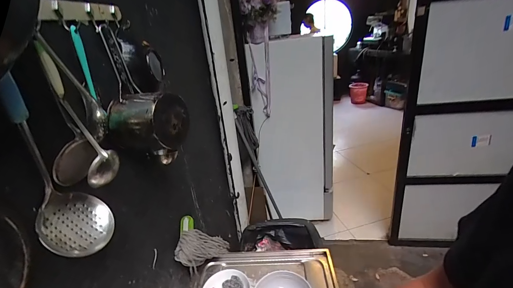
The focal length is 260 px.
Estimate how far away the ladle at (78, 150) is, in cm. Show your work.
Opposite edges: (40, 36), (61, 186)
True span ≈ 24.7 cm
Apparent span = √((61 - 40)² + (186 - 36)²) = 151 px
Distance = focal length · true span / apparent span = 260 · 24.7 / 151 = 42.5 cm
